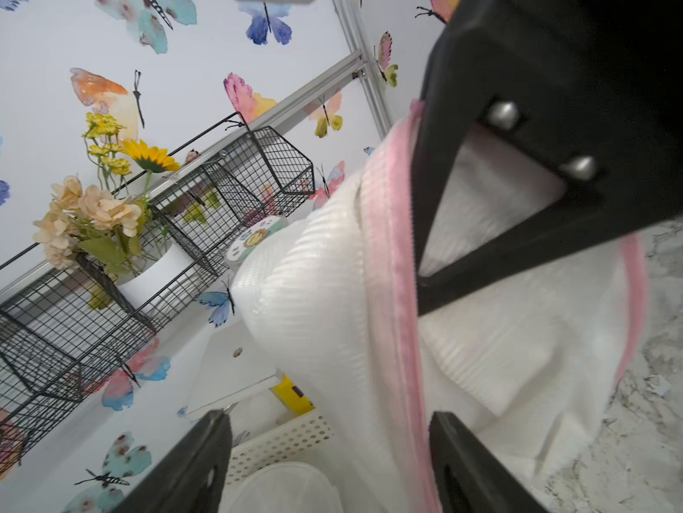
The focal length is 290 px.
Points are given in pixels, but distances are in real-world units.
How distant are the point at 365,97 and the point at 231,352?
63.9 cm

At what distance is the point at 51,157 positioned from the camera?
0.393 meters

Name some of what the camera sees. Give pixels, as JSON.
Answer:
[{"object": "laundry bag", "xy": [312, 311]}]

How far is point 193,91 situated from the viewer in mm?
499

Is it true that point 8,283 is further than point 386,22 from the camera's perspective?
No

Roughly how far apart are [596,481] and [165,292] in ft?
1.734

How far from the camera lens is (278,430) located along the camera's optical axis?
1.310 feet

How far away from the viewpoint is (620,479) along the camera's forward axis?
0.302 m

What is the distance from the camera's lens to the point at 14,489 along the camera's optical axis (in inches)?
16.57

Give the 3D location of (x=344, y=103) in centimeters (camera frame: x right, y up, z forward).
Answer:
(0.6, 34.5, 70.5)

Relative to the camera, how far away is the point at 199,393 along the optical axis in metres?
0.403

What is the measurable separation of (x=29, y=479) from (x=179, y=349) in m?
0.272

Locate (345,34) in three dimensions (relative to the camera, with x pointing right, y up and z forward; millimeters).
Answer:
(6, 475, 669)

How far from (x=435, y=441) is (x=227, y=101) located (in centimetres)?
60.5

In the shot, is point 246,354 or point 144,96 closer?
point 246,354

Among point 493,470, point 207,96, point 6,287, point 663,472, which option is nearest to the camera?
point 493,470

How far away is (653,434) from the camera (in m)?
0.318

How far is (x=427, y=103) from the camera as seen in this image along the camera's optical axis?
0.067 m
